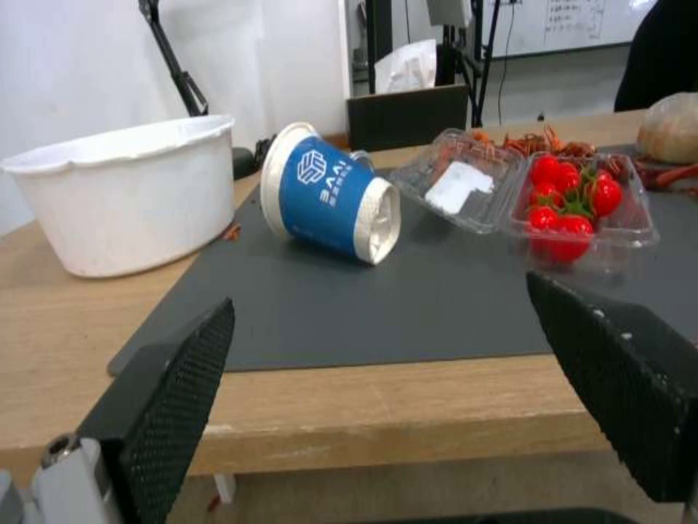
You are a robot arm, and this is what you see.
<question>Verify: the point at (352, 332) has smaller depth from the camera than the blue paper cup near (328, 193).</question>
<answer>yes</answer>
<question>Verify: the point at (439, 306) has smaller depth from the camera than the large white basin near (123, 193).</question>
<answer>yes</answer>
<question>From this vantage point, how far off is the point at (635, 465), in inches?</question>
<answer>~3.1 in</answer>
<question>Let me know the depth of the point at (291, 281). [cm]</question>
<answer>~31.4 cm</answer>
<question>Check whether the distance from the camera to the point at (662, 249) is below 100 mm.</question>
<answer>no</answer>
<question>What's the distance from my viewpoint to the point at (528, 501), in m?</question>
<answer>~0.998 m</answer>
